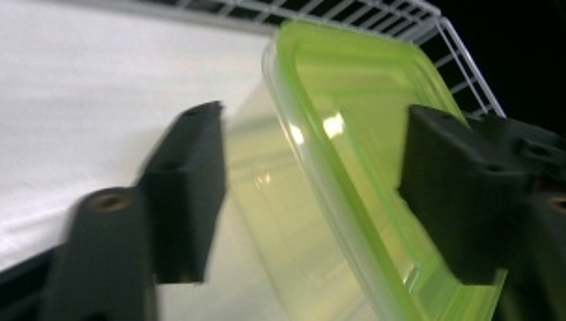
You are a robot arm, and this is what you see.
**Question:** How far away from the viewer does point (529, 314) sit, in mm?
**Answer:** Its depth is about 70 millimetres.

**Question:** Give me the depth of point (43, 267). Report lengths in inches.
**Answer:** It's about 2.6 inches away.

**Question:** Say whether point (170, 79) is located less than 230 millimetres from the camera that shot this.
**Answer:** Yes.

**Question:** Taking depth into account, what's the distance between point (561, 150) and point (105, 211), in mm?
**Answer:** Close to 216 millimetres.

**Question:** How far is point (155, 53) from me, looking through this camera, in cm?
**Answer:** Depth: 15.2 centimetres.

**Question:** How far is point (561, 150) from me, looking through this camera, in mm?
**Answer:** About 201 millimetres.

